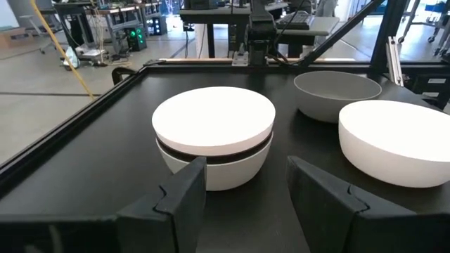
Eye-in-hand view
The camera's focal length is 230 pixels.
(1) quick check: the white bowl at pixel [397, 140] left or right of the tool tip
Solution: right
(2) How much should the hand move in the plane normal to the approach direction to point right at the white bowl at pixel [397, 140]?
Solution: right: 25.5 cm / down: 8.2 cm
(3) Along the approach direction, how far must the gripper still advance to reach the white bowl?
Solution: 22.8 cm
